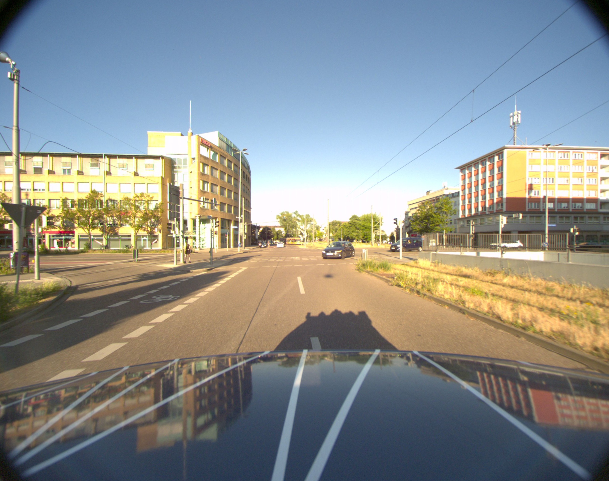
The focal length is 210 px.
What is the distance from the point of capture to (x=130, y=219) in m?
44.8

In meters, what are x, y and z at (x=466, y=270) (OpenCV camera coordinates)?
(7.44, 1.26, 9.87)

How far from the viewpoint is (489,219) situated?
5159cm

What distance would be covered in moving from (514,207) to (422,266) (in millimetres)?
54630

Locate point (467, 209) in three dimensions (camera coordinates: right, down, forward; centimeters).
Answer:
(4397, -914, 5805)

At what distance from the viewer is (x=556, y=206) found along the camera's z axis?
4827 cm

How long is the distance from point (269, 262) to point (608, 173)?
81346 millimetres

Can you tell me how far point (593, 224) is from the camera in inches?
1909

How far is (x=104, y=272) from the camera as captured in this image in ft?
45.8

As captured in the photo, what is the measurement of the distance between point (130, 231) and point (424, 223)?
80090 millimetres

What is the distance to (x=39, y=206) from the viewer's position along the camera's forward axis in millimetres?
39331

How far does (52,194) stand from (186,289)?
60477 millimetres

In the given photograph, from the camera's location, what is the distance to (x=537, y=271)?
23.2 feet

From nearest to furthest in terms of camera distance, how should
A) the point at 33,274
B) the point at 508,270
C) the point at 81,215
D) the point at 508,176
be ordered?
1. the point at 508,270
2. the point at 33,274
3. the point at 81,215
4. the point at 508,176

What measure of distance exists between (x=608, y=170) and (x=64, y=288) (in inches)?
3583

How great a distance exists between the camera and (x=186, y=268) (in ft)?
47.7

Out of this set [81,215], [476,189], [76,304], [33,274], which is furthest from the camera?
[476,189]

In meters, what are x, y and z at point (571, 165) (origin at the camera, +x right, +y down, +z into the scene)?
(60.59, -17.50, 48.67)

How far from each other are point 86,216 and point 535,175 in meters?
92.7

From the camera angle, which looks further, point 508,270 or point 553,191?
point 553,191

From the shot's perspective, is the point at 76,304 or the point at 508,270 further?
the point at 508,270

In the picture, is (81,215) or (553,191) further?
(553,191)

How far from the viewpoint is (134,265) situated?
17.0 metres
